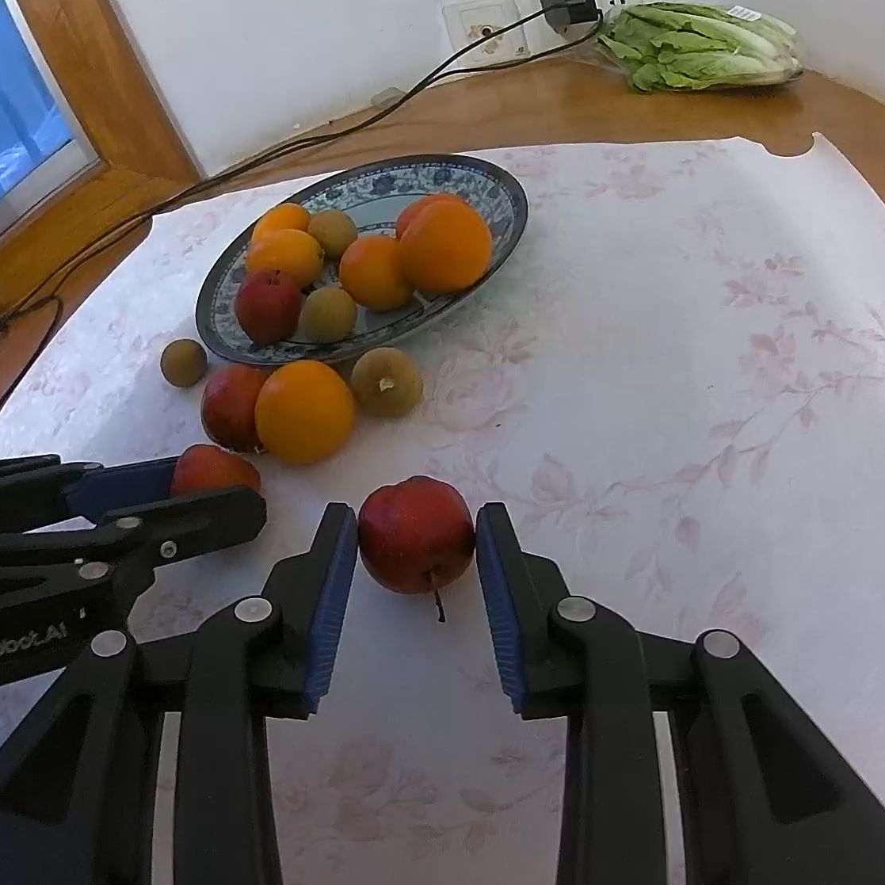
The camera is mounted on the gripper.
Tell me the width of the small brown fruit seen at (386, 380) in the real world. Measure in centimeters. ~2.3cm
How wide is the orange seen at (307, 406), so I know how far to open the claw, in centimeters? ~3.6cm
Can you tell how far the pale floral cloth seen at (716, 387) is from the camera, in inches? ~5.7in
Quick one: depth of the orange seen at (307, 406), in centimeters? ~15.7cm
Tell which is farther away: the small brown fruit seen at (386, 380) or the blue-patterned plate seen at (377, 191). the blue-patterned plate
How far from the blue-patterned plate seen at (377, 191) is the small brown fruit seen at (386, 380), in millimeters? ~173mm
